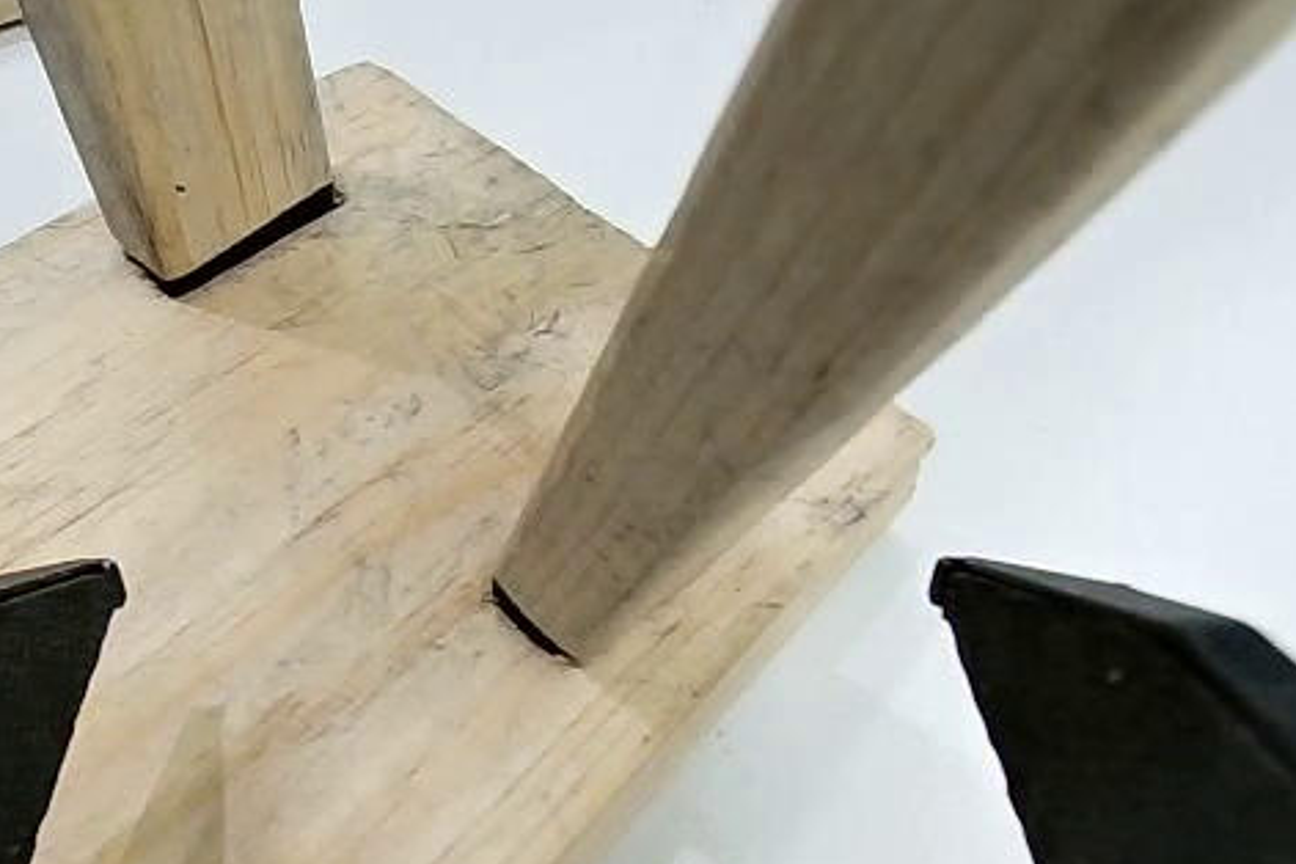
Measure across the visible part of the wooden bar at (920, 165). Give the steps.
Actual size ≈ 2.2 cm
Endpoints: (779, 15), (1022, 274)
Size in pixels = √((1022 − 779)² + (274 − 15)²) = 355 px
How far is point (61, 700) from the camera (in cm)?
8.4
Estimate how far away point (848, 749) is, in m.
0.128
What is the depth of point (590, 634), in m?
0.106
